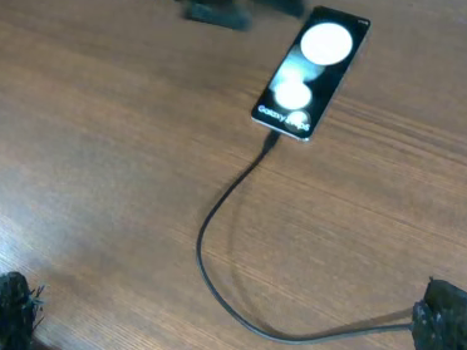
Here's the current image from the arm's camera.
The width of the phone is 0.068m.
